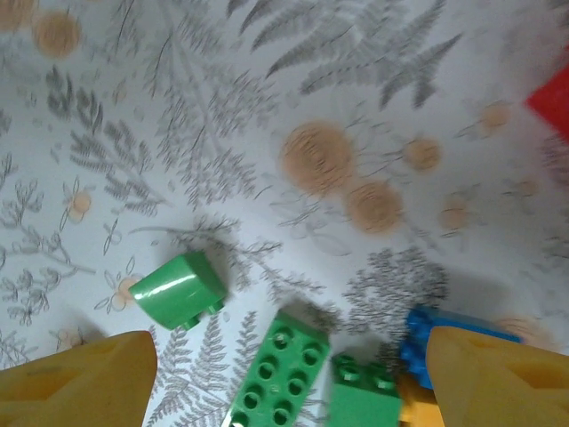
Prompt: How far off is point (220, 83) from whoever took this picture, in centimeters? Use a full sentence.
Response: In this image, the depth of point (220, 83) is roughly 20.1 centimeters.

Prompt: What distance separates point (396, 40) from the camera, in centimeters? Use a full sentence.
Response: Along the camera's viewing axis, point (396, 40) is 19.5 centimeters out.

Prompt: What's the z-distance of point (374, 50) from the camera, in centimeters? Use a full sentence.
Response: The distance between the lens and point (374, 50) is 19.5 centimeters.

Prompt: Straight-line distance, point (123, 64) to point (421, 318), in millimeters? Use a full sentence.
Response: From point (123, 64) to point (421, 318) it is 218 millimeters.

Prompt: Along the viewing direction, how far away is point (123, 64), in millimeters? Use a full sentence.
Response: The distance from the camera to point (123, 64) is 205 millimeters.

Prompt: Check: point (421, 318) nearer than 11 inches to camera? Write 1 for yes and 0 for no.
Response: 1

